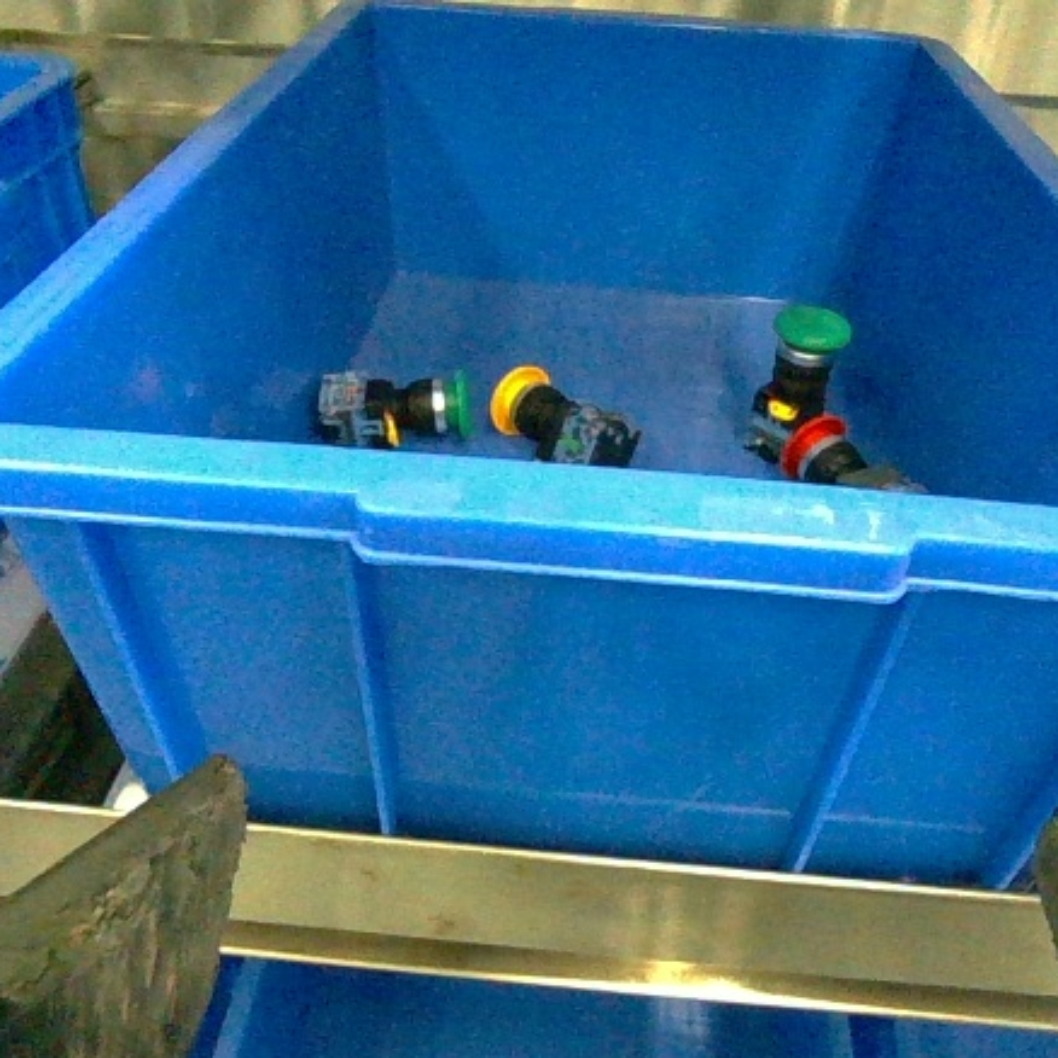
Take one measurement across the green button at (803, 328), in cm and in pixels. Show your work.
Real size ≈ 4.0 cm
Edge pixels: (775, 324), (851, 336)
Apparent size = sqrt((851 - 775)^2 + (336 - 324)^2) = 77 px
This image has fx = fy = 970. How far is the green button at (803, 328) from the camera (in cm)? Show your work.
Distance from the camera = focal length * real size / apparent size = 970 * 4.0 / 77 = 50.4 cm
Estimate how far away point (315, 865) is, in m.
0.305
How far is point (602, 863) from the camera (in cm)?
29.2
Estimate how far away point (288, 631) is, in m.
0.250
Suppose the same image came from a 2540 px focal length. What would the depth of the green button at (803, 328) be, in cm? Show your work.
Distance from the camera = focal length * real size / apparent size = 2540 * 4.0 / 77 = 131.9 cm
